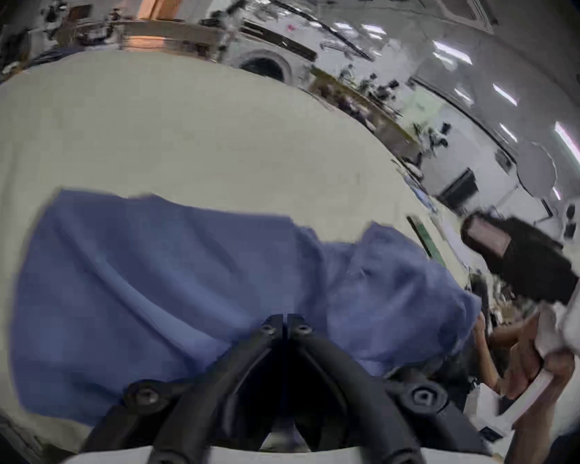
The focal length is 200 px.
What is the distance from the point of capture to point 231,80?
46.9cm

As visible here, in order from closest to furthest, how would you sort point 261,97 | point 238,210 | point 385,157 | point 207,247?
point 207,247 → point 238,210 → point 261,97 → point 385,157

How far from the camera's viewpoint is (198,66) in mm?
476

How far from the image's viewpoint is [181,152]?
7.46 inches

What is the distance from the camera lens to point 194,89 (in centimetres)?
31.6

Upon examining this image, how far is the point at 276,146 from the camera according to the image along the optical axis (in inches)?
11.91

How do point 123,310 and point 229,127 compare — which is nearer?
point 123,310

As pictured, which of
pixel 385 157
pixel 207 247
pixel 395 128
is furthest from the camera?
pixel 395 128

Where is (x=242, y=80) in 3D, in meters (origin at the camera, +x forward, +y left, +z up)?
(0.526, 0.159, 0.517)

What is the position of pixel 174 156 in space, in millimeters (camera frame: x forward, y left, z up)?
(182, 126, 83)

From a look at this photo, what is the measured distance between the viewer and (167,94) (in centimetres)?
25.7

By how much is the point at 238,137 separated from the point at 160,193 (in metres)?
0.166

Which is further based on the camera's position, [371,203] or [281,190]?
[371,203]

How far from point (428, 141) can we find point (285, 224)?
435.6 cm

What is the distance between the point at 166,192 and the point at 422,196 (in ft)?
2.816

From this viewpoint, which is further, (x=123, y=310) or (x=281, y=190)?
(x=281, y=190)

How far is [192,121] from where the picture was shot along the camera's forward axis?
9.32 inches

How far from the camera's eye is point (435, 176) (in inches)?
141.53

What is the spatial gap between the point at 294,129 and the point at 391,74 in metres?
6.989

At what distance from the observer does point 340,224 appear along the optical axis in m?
0.255

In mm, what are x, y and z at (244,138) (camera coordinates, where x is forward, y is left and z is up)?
(271, 68, 142)

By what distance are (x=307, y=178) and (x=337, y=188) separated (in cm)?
6.1

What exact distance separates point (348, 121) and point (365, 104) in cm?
84.2
